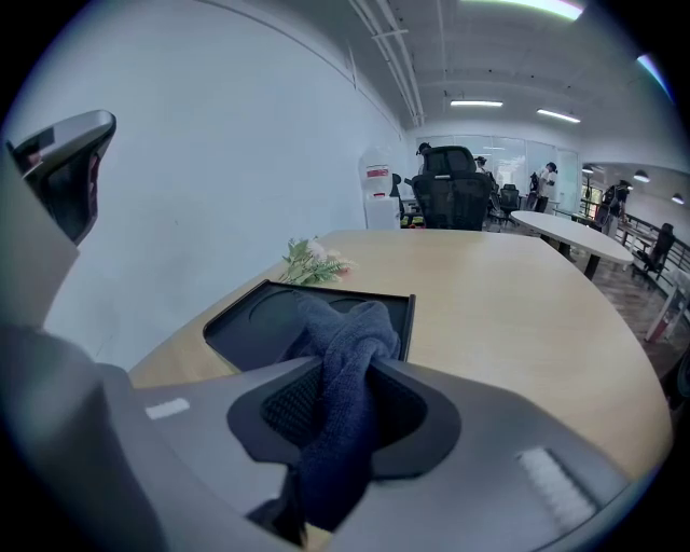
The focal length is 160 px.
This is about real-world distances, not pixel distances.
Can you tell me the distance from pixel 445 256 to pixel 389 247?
0.185 metres

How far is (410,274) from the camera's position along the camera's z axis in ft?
1.223

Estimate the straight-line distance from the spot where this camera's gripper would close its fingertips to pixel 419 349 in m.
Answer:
0.152

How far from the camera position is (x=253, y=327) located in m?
0.191

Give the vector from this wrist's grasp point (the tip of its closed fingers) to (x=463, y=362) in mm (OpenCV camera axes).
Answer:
(158, 59, 60)

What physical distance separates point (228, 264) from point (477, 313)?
723 mm

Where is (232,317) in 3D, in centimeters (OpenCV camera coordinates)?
(-16.9, 6.2, 21.0)

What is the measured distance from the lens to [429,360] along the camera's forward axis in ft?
0.599

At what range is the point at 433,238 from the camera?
55.9cm

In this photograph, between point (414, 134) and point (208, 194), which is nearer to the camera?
point (208, 194)

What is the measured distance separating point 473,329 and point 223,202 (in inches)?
30.33

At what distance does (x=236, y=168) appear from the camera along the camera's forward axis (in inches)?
19.15

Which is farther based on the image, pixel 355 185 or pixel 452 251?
pixel 355 185

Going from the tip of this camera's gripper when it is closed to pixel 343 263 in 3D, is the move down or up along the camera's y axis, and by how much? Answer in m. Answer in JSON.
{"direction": "up", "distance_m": 0.083}

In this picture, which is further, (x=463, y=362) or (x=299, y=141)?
(x=299, y=141)

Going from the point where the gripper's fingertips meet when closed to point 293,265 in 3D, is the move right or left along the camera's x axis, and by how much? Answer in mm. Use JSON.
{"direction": "left", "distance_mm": 125}

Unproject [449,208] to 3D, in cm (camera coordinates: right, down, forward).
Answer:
(66.9, -43.4, 90.1)

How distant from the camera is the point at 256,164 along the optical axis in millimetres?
553

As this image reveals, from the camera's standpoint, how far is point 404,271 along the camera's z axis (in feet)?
1.269

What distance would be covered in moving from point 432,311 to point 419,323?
0.041 metres

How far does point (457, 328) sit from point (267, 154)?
2.942 feet

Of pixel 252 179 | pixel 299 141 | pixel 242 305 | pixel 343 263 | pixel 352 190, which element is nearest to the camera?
pixel 242 305

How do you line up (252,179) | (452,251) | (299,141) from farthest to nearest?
(299,141), (252,179), (452,251)

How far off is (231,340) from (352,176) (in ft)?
4.773

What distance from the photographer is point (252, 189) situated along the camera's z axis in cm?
56.5

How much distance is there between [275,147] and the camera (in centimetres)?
61.3

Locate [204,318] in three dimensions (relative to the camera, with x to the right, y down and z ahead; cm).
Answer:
(-36.4, 11.1, 33.4)
